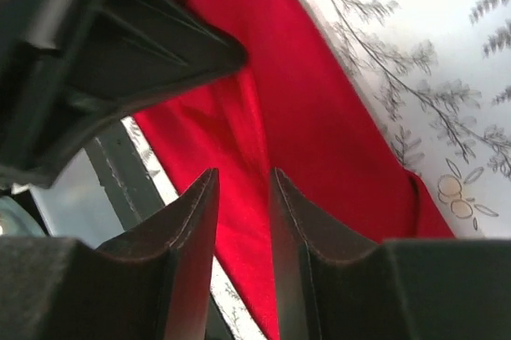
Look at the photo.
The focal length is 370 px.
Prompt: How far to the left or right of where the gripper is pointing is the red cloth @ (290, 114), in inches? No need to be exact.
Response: 1 inch right.

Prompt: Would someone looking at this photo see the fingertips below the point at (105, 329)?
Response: No.

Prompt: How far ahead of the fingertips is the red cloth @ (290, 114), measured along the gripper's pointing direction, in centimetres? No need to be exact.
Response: 5 centimetres.

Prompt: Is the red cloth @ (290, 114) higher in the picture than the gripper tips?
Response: Yes.

